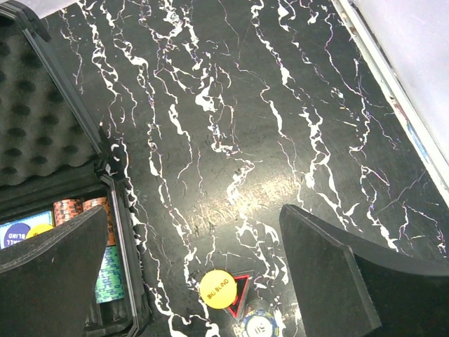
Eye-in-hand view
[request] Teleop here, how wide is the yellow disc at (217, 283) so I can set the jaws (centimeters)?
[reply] 4.9
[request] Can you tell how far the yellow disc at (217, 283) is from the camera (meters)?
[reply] 0.396
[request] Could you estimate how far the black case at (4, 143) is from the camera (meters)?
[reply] 0.405
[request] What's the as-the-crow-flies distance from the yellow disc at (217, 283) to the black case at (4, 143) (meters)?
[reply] 0.339
